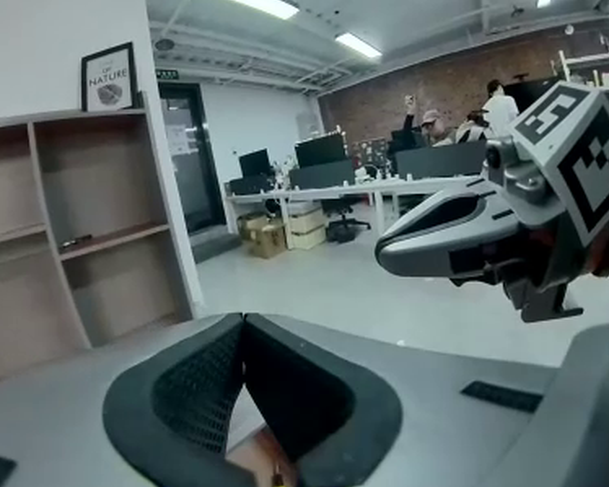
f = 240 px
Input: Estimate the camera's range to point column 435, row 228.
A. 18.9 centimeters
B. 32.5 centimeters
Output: A. 18.9 centimeters
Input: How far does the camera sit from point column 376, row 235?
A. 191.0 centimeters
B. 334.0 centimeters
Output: B. 334.0 centimeters
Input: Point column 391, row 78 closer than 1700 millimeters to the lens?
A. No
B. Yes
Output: A. No
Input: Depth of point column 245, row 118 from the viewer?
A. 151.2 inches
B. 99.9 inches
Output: A. 151.2 inches
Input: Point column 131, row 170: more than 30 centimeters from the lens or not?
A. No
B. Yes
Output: B. Yes
